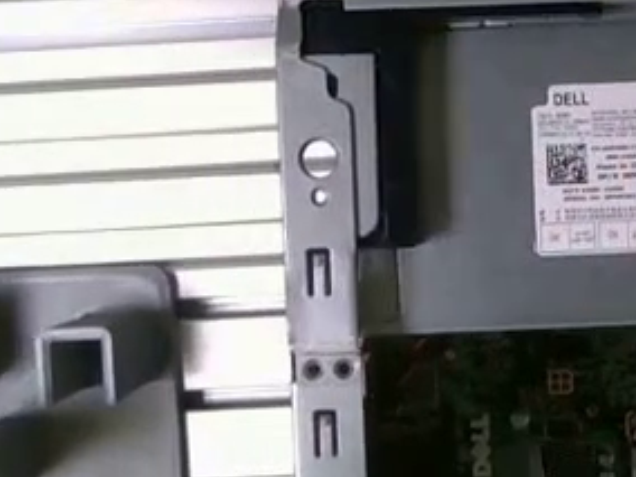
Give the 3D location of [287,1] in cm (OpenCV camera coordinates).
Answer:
(-0.7, -5.7, 21.4)

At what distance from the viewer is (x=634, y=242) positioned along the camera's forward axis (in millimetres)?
212

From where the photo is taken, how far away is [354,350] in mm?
211

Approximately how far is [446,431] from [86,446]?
155 millimetres

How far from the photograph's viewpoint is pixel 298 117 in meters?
0.21

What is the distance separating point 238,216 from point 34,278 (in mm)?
91

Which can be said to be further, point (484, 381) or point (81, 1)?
point (81, 1)

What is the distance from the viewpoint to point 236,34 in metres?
0.38

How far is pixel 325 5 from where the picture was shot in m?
0.21

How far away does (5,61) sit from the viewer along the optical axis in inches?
15.84

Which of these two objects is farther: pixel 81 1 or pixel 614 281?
pixel 81 1

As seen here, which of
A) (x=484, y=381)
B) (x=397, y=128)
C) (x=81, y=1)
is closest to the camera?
(x=397, y=128)

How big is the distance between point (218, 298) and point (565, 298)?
205 millimetres

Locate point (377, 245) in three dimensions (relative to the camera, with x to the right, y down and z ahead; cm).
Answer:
(1.5, 0.2, 21.3)

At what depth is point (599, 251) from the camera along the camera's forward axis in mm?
214

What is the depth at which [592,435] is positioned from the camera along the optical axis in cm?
35.5

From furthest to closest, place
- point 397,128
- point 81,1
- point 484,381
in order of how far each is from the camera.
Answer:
point 81,1, point 484,381, point 397,128

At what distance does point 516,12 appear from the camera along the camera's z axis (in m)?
0.21

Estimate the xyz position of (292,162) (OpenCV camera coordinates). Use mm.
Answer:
(-5, -18, 211)

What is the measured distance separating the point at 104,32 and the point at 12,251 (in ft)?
0.34

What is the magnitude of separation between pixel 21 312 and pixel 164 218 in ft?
0.24

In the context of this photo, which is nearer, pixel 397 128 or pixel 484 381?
pixel 397 128

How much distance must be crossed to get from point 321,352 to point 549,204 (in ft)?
0.22
